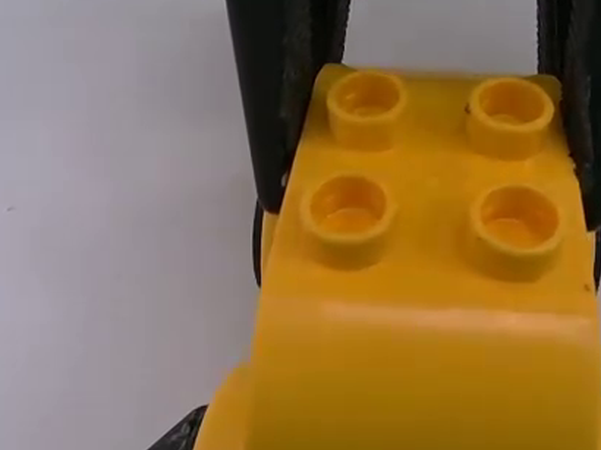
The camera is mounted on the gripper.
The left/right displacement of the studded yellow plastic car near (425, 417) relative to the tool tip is 4 millimetres right.
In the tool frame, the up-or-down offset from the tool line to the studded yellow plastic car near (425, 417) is 32 millimetres up.
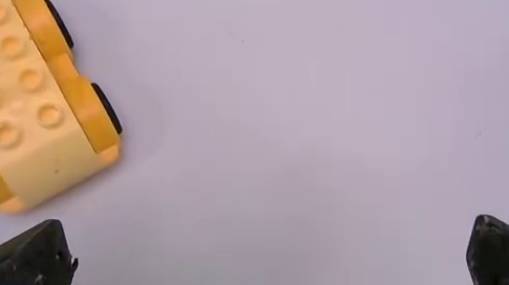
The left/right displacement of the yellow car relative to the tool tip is 97 millimetres left.
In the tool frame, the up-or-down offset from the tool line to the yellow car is 3 millimetres up.
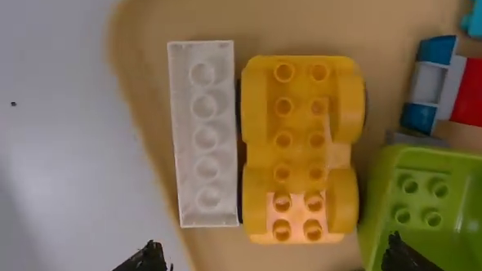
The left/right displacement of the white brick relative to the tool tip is 33 millimetres left.
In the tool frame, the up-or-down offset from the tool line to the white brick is 6 millimetres up.
